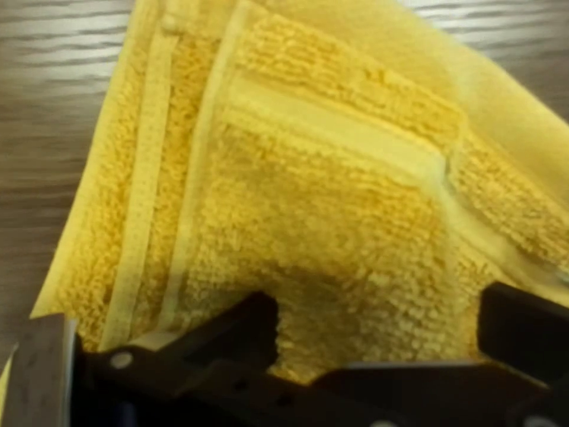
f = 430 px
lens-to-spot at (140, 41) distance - 12 cm
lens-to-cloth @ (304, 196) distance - 13 cm
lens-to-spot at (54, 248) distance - 13 cm
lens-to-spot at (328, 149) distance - 12 cm
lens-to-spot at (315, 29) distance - 12 cm
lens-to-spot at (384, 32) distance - 12 cm
